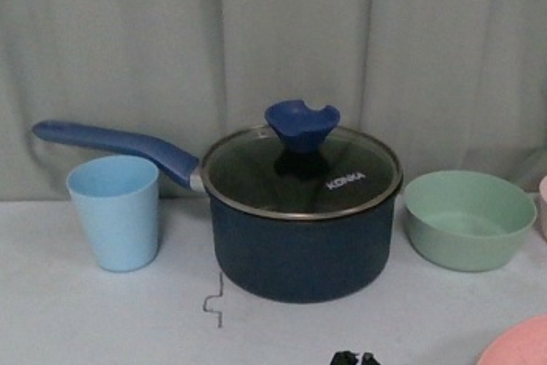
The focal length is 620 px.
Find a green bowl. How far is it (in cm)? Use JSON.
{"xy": [468, 218], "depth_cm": 60.8}
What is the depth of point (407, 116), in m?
0.583
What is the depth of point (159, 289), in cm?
52.7
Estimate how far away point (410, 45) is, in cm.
53.7
